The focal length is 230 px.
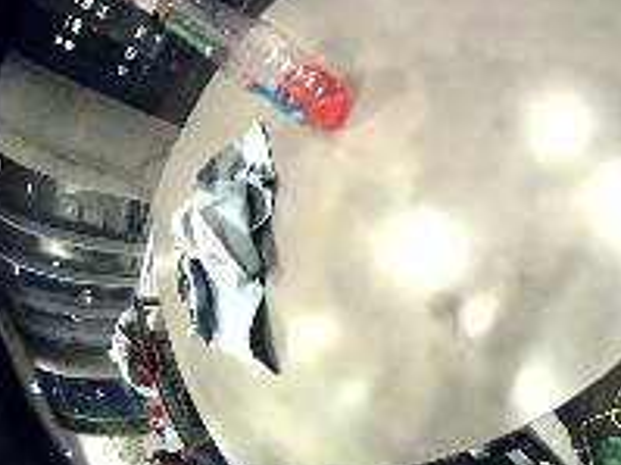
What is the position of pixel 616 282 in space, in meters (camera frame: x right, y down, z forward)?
(0.197, 0.047, 0.067)

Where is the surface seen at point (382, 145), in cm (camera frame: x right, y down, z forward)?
(6.7, -8.7, 21.8)

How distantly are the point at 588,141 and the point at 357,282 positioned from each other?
24.0cm

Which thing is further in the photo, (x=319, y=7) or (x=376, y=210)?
(x=319, y=7)

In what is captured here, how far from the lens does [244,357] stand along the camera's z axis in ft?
1.185

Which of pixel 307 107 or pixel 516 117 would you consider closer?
pixel 516 117

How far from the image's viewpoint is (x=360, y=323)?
22.1 cm

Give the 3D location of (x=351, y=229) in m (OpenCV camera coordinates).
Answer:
(0.039, -0.003, 0.236)

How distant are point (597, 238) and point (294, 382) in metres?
0.350

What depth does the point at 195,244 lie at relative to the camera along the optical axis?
38.3 cm

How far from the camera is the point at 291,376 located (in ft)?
0.952

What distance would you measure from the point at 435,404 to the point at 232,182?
339 mm

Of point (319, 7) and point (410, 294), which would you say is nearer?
point (410, 294)

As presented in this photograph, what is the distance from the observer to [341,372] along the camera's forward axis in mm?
235

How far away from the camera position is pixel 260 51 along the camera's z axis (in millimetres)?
167

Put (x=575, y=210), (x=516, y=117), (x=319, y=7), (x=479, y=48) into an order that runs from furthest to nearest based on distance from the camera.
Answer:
(x=319, y=7), (x=479, y=48), (x=516, y=117), (x=575, y=210)

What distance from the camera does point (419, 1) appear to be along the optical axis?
0.199 meters

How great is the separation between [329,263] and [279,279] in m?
0.087

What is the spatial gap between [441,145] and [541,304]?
0.157 metres

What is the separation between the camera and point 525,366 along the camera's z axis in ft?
0.371

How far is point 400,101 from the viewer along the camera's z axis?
0.206m

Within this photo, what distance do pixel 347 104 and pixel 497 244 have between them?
8.36 inches

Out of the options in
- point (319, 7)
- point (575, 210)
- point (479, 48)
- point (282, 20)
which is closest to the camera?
point (575, 210)
